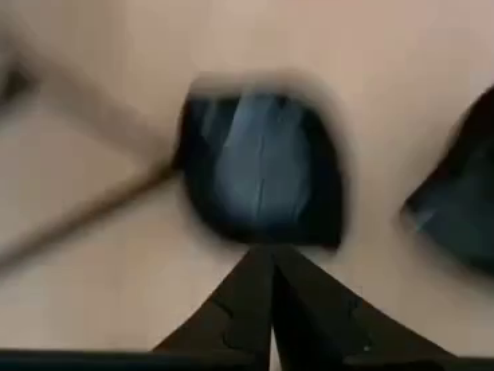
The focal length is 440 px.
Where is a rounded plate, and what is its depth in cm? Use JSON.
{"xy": [262, 166], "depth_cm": 22.7}
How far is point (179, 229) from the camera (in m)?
0.253
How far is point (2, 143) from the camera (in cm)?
28.1
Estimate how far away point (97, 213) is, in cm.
26.2
